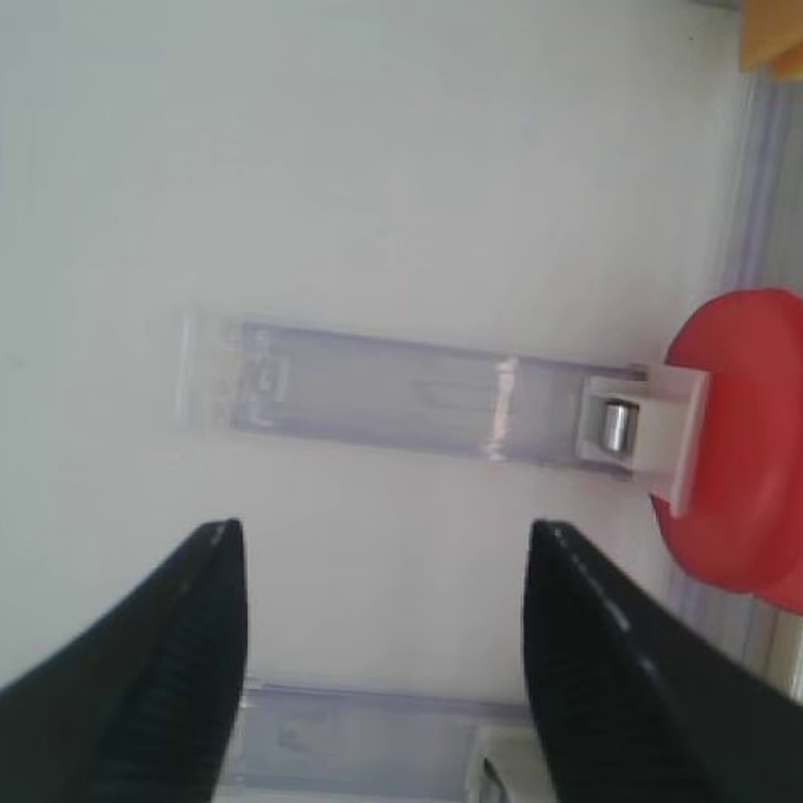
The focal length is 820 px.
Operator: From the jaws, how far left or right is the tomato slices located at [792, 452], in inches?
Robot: 3.6 inches to the right to line up with the tomato slices located at [792, 452].
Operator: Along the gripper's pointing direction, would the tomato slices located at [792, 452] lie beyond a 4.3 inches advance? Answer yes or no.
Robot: no
